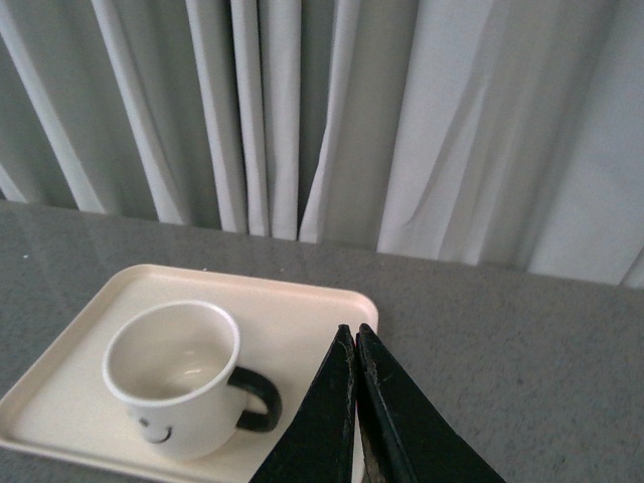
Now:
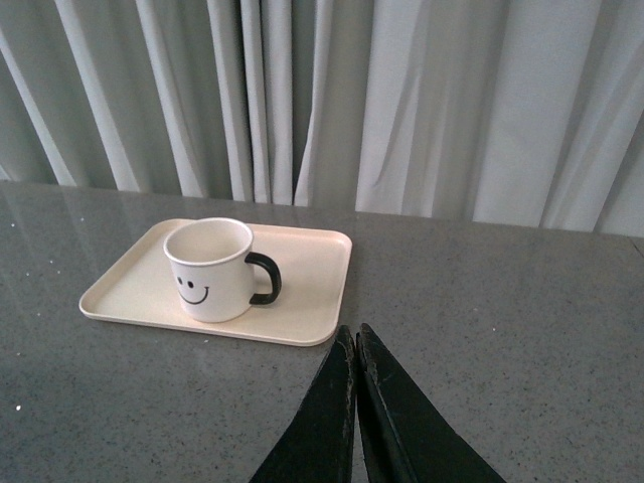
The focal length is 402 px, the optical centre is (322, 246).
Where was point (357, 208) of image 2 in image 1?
[381, 248]
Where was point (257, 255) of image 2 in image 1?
[245, 372]
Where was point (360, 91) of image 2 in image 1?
[394, 99]
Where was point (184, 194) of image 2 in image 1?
[160, 219]
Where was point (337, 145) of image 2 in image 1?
[358, 168]
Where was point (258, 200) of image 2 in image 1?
[253, 232]
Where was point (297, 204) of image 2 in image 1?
[303, 240]
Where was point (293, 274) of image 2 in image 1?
[298, 361]
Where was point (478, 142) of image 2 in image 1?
[552, 174]
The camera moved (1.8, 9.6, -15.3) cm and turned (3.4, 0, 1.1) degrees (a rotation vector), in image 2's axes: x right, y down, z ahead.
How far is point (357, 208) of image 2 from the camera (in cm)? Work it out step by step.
Match in image 1: (381, 248)
Lens distortion: small
Corrected for the turn = (381, 248) rotated by (-3.4, 0, -1.1) degrees = (381, 271)
Shift in y = 271 − 208 = 63 px
Pixels from centre = 271 − 246 = 25 px
Depth = (focal length × move down − pixels from centre × move ahead) / shift = (402 × 9.6 − 25 × (-15.3)) / 63 = (3859.2 − (-382.5)) / 63 = 4241.7 / 63 = 67.3 cm
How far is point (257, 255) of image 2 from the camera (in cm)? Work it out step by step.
Match in image 1: (245, 372)
Lens distortion: small
Corrected for the turn = (245, 372) rotated by (-3.4, 0, -1.1) degrees = (246, 400)
Shift in y = 400 − 255 = 145 px
Pixels from centre = 400 − 246 = 154 px
Depth = (focal length × move down − pixels from centre × move ahead) / shift = (402 × 9.6 − 154 × (-15.3)) / 145 = (3859.2 − (-2356.2)) / 145 = 6215.4 / 145 = 42.9 cm
